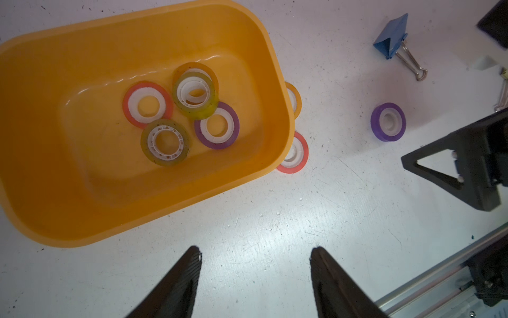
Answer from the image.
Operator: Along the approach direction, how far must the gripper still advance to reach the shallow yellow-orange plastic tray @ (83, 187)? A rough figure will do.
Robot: The shallow yellow-orange plastic tray is 0.10 meters ahead.
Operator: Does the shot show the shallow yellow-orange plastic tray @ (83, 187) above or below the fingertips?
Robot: The shallow yellow-orange plastic tray @ (83, 187) appears above the fingertips in the shot.
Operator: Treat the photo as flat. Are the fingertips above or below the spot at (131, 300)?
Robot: In the photo, the fingertips are above the spot at (131, 300).
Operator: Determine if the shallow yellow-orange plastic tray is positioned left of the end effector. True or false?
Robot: True
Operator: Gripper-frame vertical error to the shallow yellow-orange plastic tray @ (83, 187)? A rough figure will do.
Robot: The up/down offset of the shallow yellow-orange plastic tray @ (83, 187) from the tool axis, in the gripper's own frame, is 0.03 meters down.
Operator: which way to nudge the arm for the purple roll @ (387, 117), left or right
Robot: My answer: right.
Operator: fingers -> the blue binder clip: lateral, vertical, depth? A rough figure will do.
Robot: Travel 0.20 meters to the right, 0.11 meters up and 0.24 meters forward.
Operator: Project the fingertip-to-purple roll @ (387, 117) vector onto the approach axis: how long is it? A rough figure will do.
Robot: 0.20 meters along the approach axis.
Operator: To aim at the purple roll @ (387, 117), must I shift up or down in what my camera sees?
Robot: Move up in the image.
